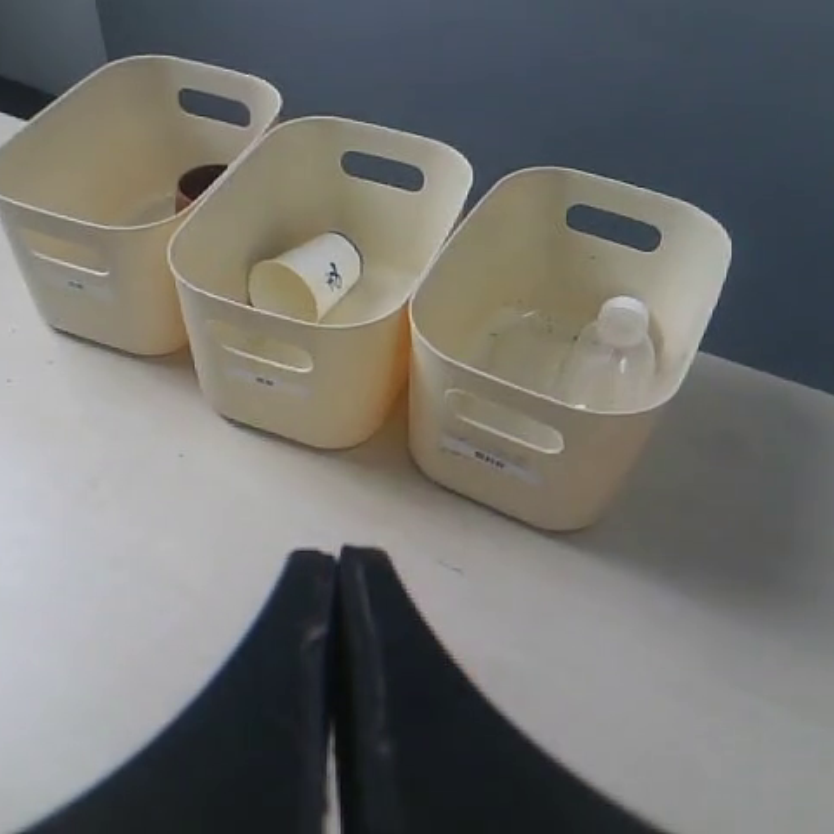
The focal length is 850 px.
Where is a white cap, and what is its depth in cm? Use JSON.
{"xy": [626, 320], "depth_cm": 61.9}
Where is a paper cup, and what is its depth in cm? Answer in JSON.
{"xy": [301, 285], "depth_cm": 69.8}
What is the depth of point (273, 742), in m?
0.072
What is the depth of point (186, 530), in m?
0.605
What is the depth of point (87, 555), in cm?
58.9
